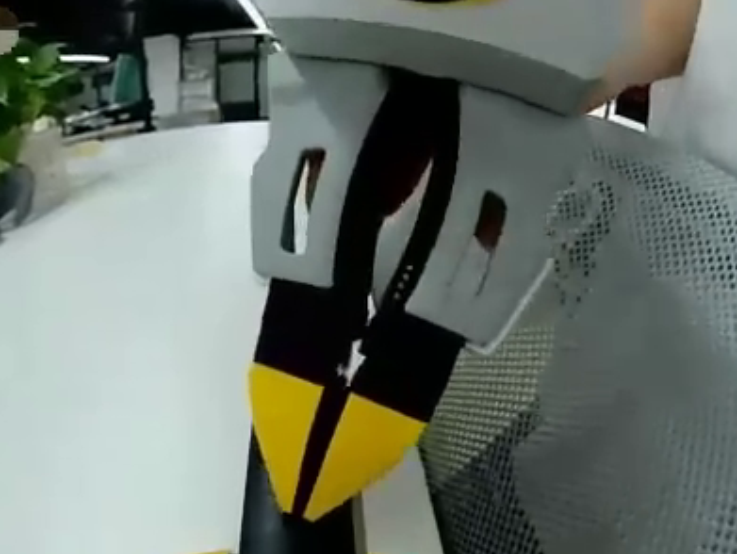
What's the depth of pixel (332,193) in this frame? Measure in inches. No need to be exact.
3 inches
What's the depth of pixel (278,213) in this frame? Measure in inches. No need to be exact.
4 inches
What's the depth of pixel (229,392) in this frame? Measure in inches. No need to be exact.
7 inches
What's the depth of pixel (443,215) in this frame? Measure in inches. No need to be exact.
3 inches
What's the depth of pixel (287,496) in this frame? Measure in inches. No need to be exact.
4 inches
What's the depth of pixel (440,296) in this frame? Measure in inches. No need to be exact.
3 inches
